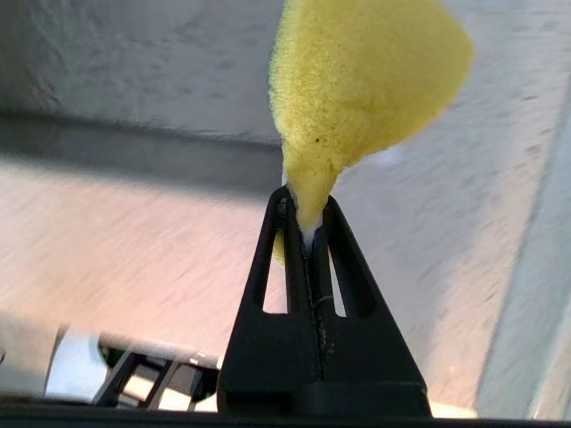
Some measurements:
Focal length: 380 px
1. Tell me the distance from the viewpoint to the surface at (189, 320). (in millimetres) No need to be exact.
About 227 millimetres
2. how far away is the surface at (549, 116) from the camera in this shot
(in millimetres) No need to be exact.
About 187 millimetres
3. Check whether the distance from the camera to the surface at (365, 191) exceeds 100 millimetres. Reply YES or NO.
YES
